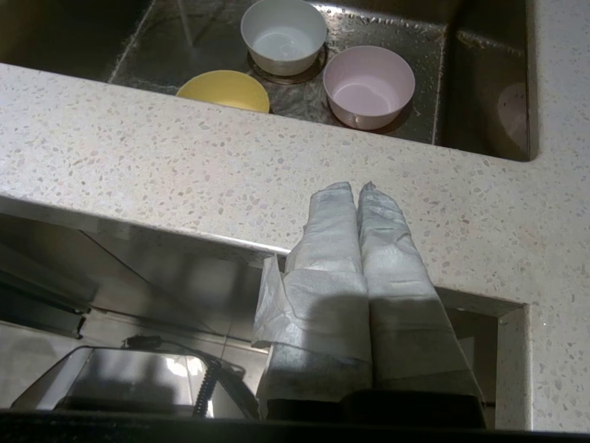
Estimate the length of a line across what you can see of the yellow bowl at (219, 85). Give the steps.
Actual size ≈ 10.7 cm
Endpoints: (189, 80), (267, 95)
Size in pixels = √((267 − 189)² + (95 − 80)²) = 79 px
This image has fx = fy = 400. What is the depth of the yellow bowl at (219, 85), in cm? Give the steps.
Depth = focal length × actual size ÷ size in pixels = 400 × 10.7 ÷ 79 = 54.2 cm
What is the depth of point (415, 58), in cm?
60.6
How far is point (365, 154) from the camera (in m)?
0.27
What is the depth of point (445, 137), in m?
0.52
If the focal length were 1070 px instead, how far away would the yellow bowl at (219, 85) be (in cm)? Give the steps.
Depth = focal length × actual size ÷ size in pixels = 1070 × 10.7 ÷ 79 = 144.9 cm
